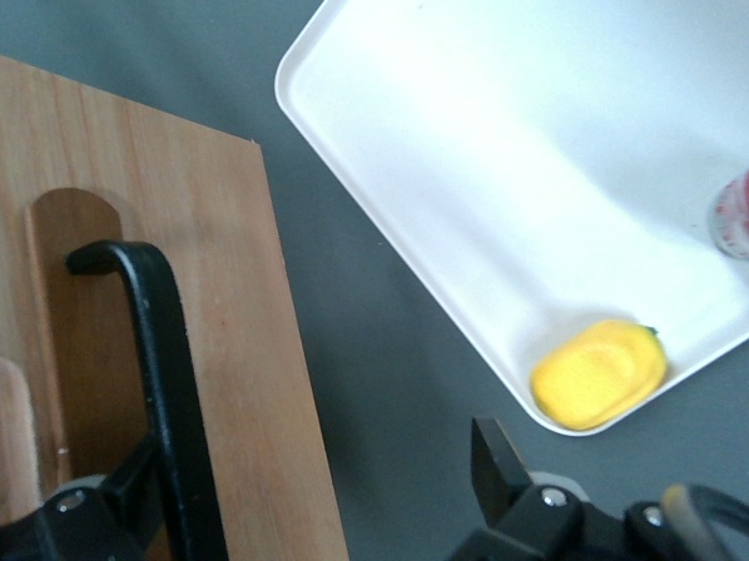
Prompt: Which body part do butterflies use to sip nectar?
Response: the proboscis

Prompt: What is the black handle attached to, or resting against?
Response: a wooden panel

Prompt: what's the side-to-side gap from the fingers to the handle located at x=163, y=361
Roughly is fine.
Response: 37 millimeters left

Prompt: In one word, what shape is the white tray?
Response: rectangular

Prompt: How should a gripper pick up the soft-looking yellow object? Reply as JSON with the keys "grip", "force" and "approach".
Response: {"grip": "pinch across its narrower sides", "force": "gentle", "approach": "from above, clear of the raised rim beside it"}

